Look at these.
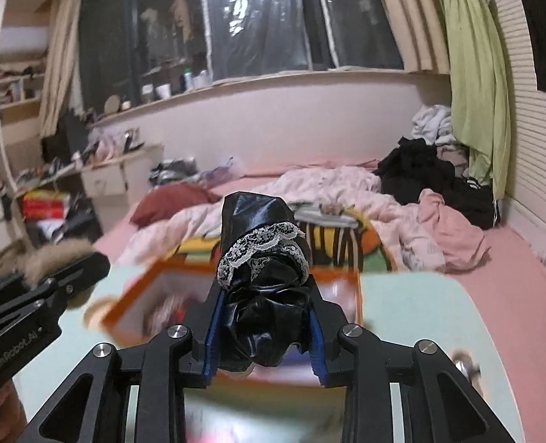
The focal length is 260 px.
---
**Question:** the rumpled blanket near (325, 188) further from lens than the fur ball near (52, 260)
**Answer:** yep

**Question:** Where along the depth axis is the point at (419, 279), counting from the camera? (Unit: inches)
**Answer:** Its depth is about 12.0 inches.

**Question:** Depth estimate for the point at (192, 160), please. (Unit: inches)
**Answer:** Maybe 58.1 inches.

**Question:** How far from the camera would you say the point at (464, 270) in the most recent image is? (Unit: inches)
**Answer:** It's roughly 21.1 inches from the lens.

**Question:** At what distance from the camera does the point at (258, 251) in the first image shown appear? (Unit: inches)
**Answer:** It's 3.9 inches away.

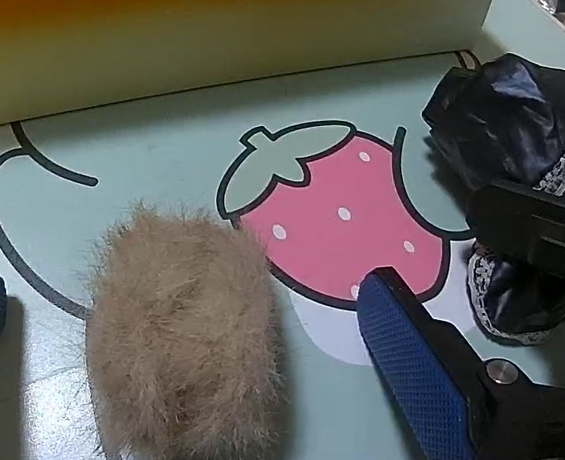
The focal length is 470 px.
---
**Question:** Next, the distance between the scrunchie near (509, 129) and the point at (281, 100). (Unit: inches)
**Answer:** That's roughly 3.3 inches.

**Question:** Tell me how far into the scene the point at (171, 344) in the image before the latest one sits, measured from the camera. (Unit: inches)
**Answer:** I'd say 2.7 inches.

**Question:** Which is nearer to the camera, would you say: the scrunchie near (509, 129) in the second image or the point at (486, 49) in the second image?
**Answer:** the scrunchie near (509, 129) in the second image

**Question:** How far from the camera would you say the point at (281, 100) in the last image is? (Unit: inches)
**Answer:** It's roughly 6.7 inches from the lens.

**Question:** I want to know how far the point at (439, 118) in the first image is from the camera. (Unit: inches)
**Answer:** 40.4 inches.

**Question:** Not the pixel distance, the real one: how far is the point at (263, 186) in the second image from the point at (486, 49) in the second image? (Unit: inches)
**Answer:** Straight line: 6.0 inches.

